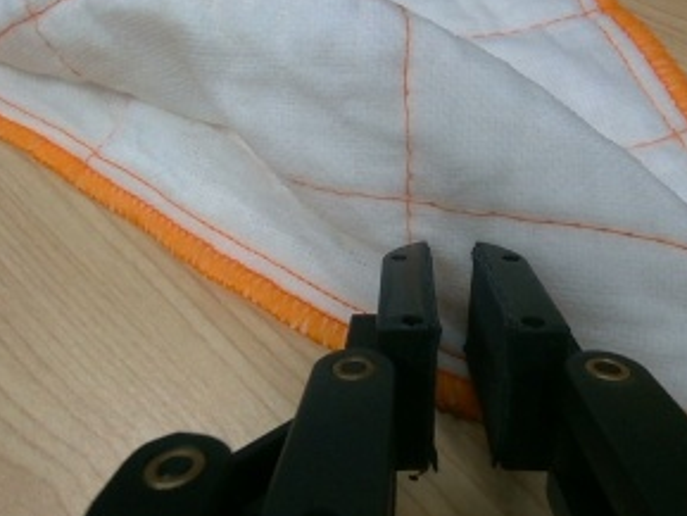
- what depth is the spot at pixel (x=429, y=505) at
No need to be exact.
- approximately 10 centimetres
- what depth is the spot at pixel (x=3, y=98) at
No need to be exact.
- approximately 16 centimetres
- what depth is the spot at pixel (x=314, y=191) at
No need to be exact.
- approximately 11 centimetres
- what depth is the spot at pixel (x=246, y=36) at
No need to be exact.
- approximately 12 centimetres
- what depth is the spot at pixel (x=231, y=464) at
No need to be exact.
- approximately 6 centimetres
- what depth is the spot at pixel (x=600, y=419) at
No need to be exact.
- approximately 6 centimetres
